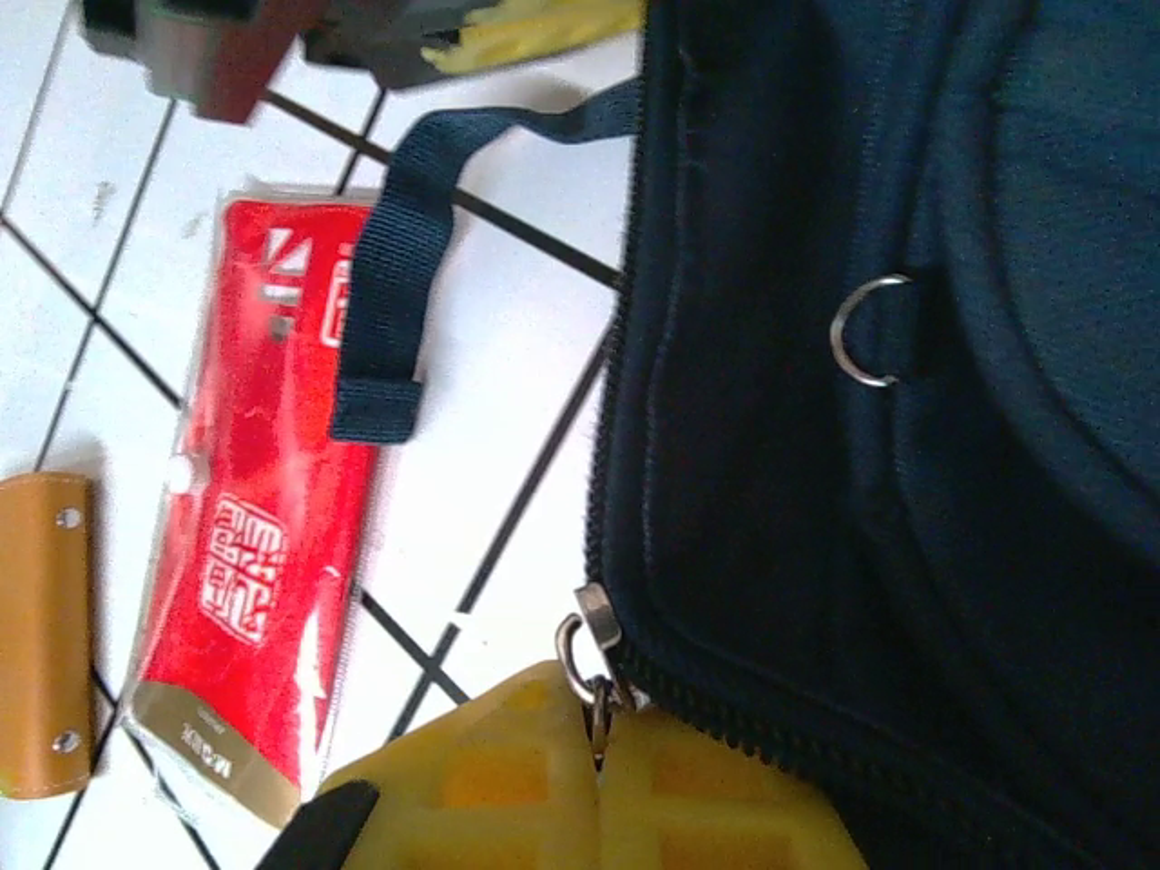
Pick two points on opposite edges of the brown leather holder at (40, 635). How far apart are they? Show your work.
True size ≈ 10.4 cm
Edges: (48, 472), (48, 796)
Size in the image = 796 − 472 = 324 px
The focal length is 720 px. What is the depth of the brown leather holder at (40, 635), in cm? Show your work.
Distance from the camera = focal length × true size ÷ size in the image = 720 × 10.4 ÷ 324 = 23.1 cm
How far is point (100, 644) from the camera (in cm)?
24.5
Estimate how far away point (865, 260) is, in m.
0.12
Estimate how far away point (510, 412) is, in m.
0.16
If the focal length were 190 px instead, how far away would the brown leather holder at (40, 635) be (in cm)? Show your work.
Distance from the camera = focal length × true size ÷ size in the image = 190 × 10.4 ÷ 324 = 6.1 cm
